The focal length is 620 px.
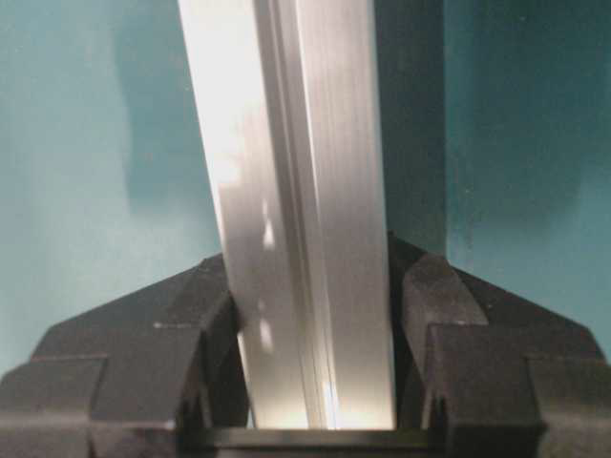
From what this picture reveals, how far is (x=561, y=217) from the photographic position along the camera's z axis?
16.5 cm

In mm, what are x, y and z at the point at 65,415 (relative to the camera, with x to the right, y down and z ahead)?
(-27, 20, 71)

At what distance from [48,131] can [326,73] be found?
0.088 metres

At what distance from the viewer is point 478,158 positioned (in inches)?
6.24

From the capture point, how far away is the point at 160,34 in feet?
0.482

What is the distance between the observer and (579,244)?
6.60 inches

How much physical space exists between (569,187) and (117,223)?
119 mm

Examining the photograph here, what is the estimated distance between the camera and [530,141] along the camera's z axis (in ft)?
0.514

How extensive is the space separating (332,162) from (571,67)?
0.261ft

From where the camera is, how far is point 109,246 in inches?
6.65

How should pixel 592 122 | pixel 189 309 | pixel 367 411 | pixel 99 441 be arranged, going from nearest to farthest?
pixel 99 441 < pixel 189 309 < pixel 367 411 < pixel 592 122

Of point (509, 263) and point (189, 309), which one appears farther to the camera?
point (509, 263)

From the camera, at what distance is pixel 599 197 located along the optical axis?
162 mm

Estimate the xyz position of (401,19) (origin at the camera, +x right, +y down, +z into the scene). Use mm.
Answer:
(24, -53, 149)

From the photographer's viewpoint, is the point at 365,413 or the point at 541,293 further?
the point at 541,293

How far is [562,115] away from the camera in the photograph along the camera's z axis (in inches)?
6.07

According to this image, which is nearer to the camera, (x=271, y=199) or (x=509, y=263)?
(x=271, y=199)

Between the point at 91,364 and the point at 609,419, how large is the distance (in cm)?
6.3

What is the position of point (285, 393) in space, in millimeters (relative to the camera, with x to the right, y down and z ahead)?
(-3, 31, 122)

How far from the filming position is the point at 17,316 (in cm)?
17.8

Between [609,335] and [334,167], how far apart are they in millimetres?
118

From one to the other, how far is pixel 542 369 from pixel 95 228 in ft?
0.410

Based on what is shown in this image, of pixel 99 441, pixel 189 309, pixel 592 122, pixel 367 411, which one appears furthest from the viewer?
pixel 592 122
